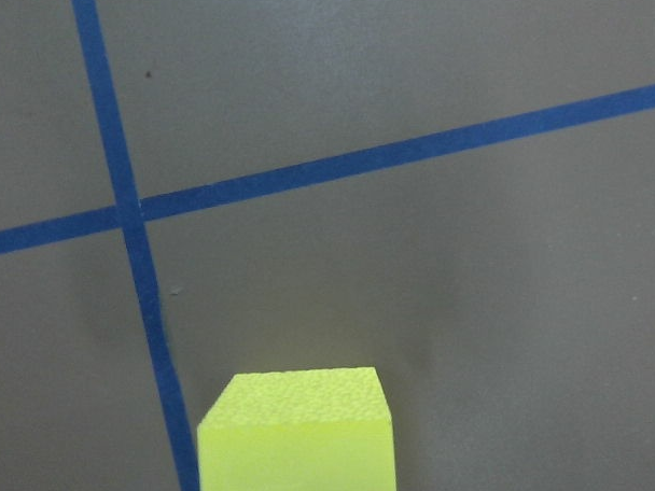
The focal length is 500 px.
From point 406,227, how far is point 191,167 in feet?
0.317

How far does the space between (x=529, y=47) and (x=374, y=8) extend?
0.228ft

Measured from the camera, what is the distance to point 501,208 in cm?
21.4

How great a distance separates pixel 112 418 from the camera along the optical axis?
8.52 inches

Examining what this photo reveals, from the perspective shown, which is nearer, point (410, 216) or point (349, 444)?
point (349, 444)

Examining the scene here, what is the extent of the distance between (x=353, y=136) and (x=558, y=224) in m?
0.097

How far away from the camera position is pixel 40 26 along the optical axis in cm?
21.5

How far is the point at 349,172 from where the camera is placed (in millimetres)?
215

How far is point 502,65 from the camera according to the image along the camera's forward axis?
21.4 centimetres

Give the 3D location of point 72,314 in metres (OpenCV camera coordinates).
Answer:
(-0.110, 0.030, 0.216)

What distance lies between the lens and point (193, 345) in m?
0.216

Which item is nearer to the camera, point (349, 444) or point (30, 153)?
point (349, 444)

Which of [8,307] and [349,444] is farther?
[8,307]

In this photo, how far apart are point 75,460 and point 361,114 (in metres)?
0.194

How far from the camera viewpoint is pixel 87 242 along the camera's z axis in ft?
0.708

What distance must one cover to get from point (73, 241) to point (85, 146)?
4.1 cm

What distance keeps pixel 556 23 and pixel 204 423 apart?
213 millimetres

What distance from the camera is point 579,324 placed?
0.215 metres

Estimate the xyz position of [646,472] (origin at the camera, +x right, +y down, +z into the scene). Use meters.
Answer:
(0.139, 0.099, 0.215)

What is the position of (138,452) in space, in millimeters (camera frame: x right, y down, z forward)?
(-82, 90, 217)

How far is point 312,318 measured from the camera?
215 mm
